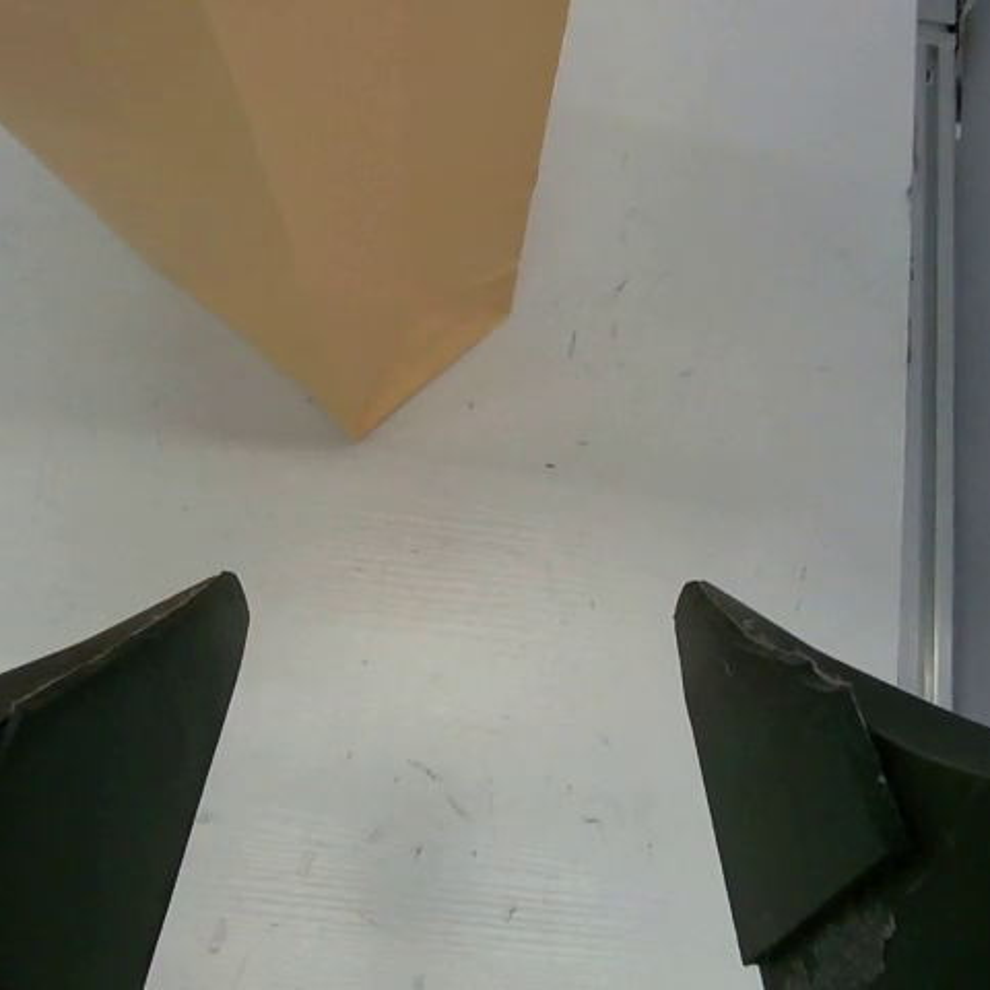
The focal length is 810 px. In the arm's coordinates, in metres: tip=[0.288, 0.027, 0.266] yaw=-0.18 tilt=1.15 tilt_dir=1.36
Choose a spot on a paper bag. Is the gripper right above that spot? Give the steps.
Paper bag: pixel (320, 163)
Spot straight below the gripper: (442, 672)
Offset right in the image ≈ -0.039 m
Offset up in the image ≈ 0.126 m
Image right, in the arm's axes = (cos(yaw), sin(yaw)) = (cos(-0.18), sin(-0.18)) = (0.984, -0.179)
Image up, in the arm's axes = (-sin(yaw), cos(yaw)) = (0.179, 0.984)
Move = offset right · image right + offset up · image up = -0.039 · (0.984, -0.179) + 0.126 · (0.179, 0.984) = (-0.016, 0.131) m
Target = tip + move = (0.288, 0.027) + (-0.016, 0.131) = (0.272, 0.158) m
Distance to move = √((-0.016)² + 0.131²) = 0.132 m
Lined up (within 0.02 m)? 0.132 ≥ 0.02, so no
